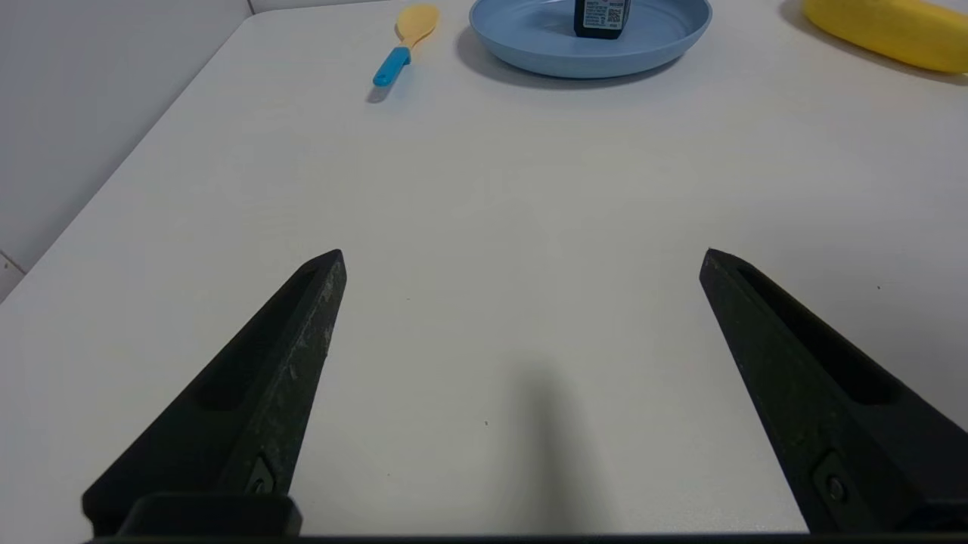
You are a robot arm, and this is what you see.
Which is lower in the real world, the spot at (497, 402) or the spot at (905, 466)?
The spot at (497, 402).

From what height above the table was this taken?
17.2 cm.

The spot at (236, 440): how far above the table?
11.0 cm.

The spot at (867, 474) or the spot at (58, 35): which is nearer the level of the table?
The spot at (58, 35).

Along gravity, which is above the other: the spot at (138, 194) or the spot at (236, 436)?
The spot at (236, 436).

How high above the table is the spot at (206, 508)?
11.4 cm.

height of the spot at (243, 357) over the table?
10.5 cm.

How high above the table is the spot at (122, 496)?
11.2 cm.

